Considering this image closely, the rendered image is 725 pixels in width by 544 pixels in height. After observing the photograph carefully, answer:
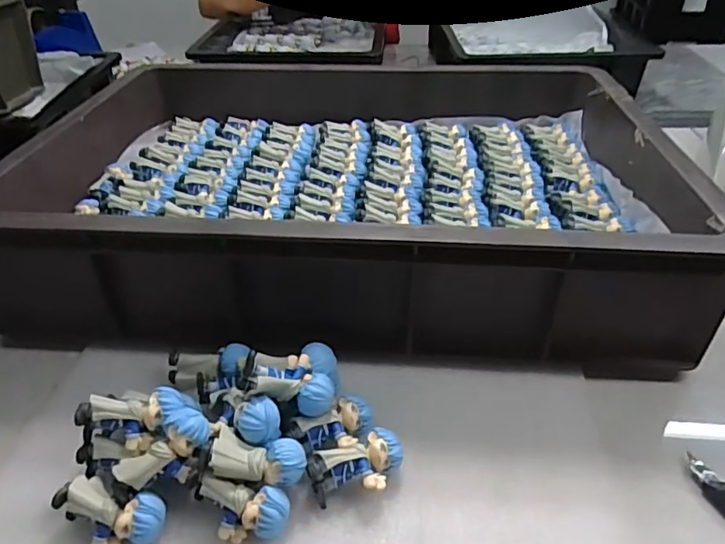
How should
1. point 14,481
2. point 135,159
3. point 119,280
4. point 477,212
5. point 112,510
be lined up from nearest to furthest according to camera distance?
point 112,510 < point 14,481 < point 119,280 < point 477,212 < point 135,159

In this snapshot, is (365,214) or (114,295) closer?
(114,295)

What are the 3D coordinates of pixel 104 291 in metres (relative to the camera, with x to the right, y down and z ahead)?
(-0.204, 0.016, 0.419)

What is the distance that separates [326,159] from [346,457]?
1.200 feet

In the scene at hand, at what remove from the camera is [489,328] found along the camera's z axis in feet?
1.503

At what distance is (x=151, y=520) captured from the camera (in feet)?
1.019

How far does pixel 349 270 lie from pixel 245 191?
0.523 feet

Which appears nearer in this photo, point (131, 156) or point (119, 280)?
point (119, 280)

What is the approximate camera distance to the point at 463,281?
459mm

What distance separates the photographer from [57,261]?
40.4cm

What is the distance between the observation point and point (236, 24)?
109.7cm

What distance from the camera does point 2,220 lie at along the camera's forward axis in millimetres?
386

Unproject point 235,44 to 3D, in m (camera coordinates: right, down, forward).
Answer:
(-0.241, -0.432, 1.013)

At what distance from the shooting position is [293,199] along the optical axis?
0.532 meters

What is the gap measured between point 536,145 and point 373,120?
204 mm

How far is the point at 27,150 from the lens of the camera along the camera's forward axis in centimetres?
47.7

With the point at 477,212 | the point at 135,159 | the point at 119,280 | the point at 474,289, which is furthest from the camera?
the point at 135,159

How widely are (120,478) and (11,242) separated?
0.659 ft

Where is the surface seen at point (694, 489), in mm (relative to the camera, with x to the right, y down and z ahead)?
(212, 139, 346)

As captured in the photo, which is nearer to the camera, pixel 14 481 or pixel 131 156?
pixel 14 481

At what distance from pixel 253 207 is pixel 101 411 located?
0.249 metres

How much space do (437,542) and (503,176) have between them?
0.382 metres

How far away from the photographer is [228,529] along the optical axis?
0.315m
